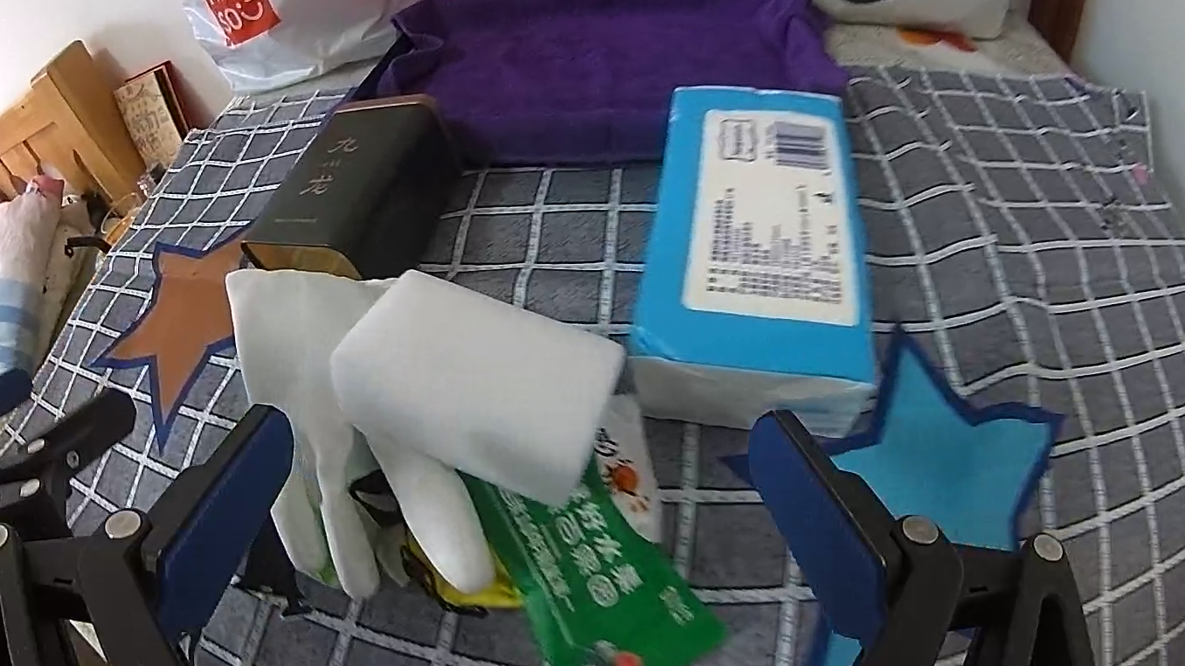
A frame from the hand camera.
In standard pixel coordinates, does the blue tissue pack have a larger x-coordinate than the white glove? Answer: Yes
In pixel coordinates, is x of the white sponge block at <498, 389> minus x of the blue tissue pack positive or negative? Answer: Negative
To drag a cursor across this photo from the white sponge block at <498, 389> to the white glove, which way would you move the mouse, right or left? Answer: Left
